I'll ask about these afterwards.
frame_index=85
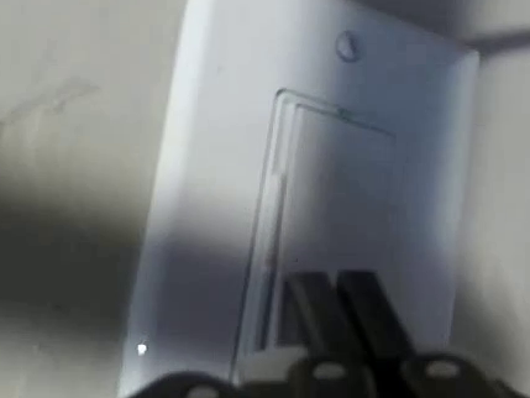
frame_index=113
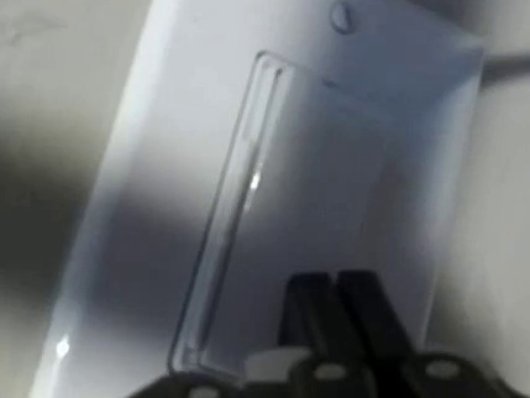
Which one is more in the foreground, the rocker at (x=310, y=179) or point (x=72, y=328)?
point (x=72, y=328)
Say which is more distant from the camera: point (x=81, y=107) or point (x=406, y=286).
point (x=406, y=286)
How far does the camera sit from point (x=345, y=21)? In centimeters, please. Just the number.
20.3
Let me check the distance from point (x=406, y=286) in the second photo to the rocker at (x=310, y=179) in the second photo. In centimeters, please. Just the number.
3.3
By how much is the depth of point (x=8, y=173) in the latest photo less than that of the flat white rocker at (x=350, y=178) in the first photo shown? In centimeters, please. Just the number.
5.1
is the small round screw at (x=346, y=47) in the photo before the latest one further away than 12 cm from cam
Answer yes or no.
yes
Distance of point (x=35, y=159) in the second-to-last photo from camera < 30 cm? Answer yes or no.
yes
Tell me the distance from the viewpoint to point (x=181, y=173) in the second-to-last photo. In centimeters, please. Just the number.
19.3
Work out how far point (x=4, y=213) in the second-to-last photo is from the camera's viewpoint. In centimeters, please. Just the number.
17.4
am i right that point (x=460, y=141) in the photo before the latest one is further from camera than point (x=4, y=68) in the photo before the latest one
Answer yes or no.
yes
